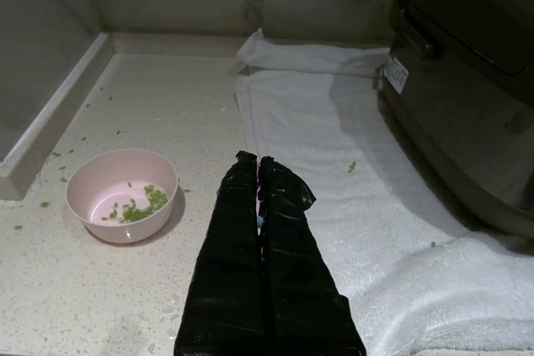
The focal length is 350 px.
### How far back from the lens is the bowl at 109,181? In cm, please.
42.2 centimetres

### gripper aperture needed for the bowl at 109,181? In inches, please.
4.6 inches

